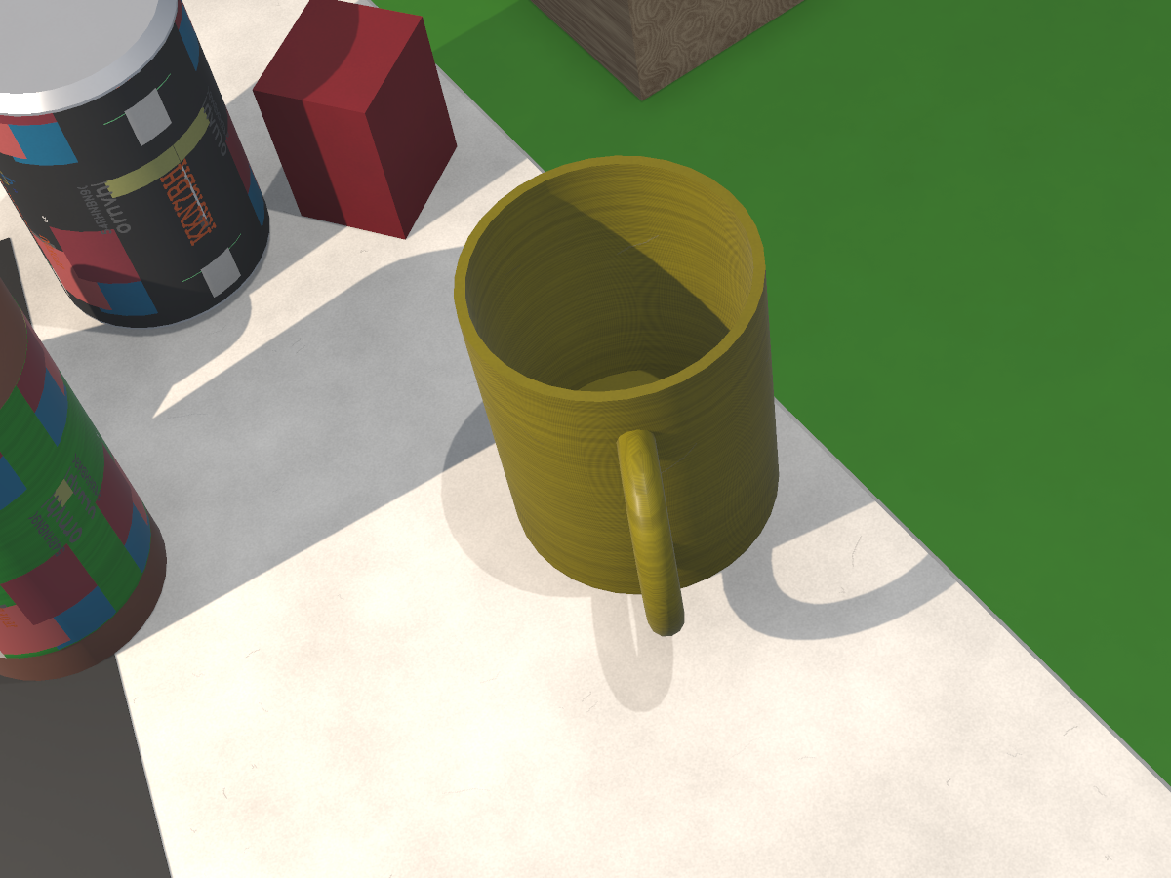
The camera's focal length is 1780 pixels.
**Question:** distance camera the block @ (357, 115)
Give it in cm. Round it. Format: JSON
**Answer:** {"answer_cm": 56}

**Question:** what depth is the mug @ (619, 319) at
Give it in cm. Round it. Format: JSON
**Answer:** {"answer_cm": 54}

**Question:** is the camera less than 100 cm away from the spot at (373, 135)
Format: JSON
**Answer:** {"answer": true}

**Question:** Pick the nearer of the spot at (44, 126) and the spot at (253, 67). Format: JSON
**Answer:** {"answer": "spot at (44, 126)"}

